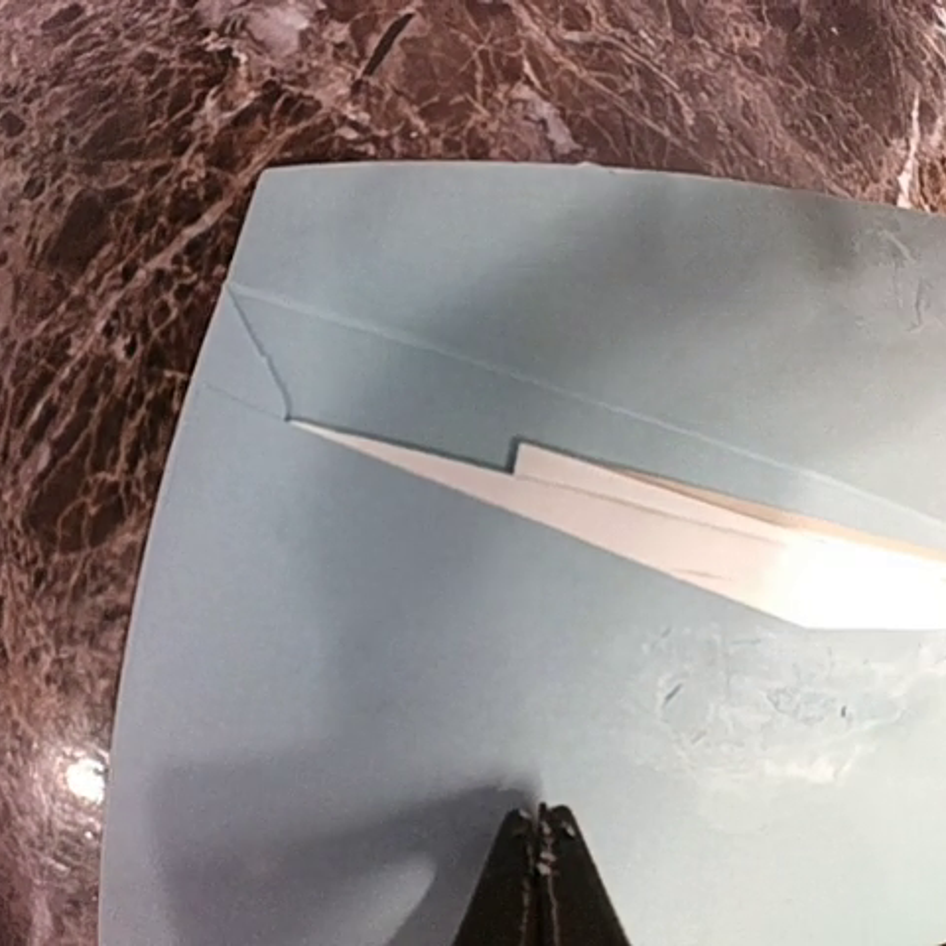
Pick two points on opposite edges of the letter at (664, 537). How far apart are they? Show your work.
Real size ≈ 1.4 cm
Endpoints: (656, 568), (678, 486)
Apparent size = √((678 - 656)² + (568 - 486)²) = 85 px
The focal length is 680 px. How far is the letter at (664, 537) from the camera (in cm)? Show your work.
Distance = focal length × real size / apparent size = 680 × 1.4 / 85 = 11.2 cm
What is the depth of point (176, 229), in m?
0.085
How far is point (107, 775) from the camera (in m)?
0.076
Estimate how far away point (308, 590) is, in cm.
8.8
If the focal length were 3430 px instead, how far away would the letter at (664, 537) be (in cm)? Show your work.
Distance = focal length × real size / apparent size = 3430 × 1.4 / 85 = 56.5 cm
